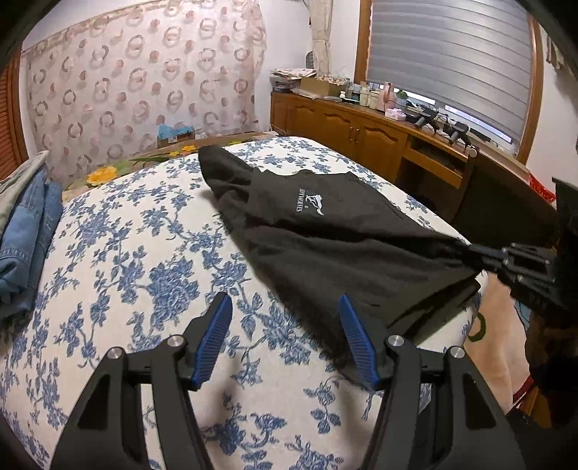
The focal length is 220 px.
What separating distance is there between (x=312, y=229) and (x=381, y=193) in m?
0.18

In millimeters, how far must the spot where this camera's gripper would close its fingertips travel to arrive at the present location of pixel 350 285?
54

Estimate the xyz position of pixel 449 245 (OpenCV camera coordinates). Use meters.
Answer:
(0.154, 0.005, 0.171)

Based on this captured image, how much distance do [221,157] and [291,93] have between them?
1.92 meters

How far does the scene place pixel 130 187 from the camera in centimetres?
28.1

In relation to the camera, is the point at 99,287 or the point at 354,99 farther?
the point at 354,99

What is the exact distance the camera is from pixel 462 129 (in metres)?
0.85

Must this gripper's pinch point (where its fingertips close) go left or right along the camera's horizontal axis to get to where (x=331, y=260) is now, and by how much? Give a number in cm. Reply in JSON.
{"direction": "right", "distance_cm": 3.6}

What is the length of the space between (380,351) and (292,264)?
0.357 ft

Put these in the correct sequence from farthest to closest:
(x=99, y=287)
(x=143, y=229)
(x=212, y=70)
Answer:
1. (x=212, y=70)
2. (x=143, y=229)
3. (x=99, y=287)

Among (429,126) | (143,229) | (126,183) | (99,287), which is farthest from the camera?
(429,126)

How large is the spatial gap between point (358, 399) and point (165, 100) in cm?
213.7

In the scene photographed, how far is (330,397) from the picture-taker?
114mm

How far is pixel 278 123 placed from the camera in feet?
6.61

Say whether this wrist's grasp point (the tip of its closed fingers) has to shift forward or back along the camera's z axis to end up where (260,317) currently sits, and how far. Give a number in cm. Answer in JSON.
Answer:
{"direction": "forward", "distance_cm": 2.6}

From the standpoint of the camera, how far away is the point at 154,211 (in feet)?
0.79

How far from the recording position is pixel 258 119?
6.602ft

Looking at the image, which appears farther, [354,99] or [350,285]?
[354,99]

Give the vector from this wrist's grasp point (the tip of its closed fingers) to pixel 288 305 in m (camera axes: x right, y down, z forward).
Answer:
(0.001, 0.015, 0.036)

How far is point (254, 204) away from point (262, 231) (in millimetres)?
29

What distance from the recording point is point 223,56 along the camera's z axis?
1383mm

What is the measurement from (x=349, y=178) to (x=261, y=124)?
2.09 meters

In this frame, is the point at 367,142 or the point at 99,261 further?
the point at 367,142

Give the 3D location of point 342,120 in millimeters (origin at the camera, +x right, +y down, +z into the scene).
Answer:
(383, -833, 1361)

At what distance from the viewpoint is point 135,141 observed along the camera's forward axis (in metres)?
1.47

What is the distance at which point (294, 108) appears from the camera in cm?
172.0

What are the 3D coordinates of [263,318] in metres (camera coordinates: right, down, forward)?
(-0.018, 0.058, 0.156)
